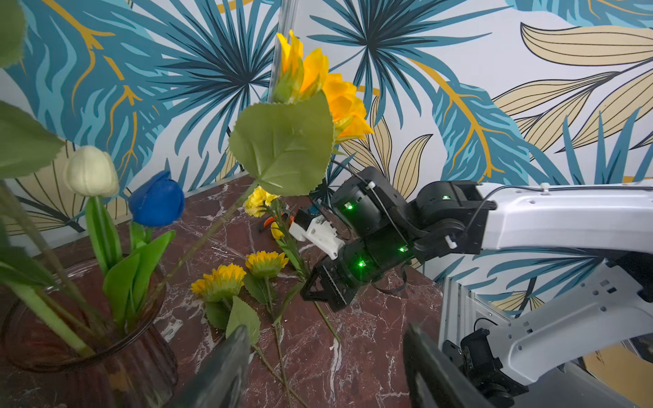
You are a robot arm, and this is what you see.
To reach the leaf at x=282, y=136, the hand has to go left.
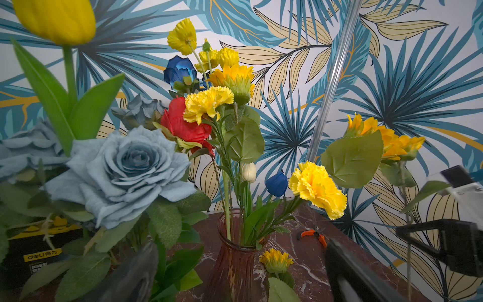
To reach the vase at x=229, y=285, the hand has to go left.
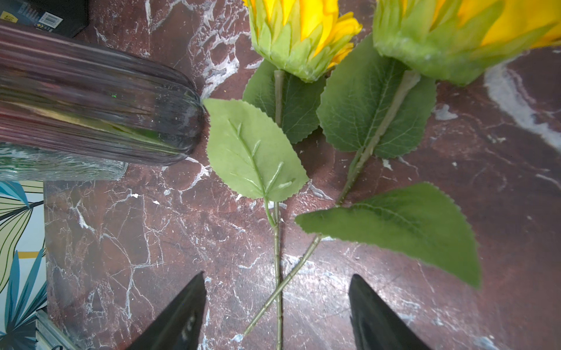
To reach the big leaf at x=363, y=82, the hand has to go right.
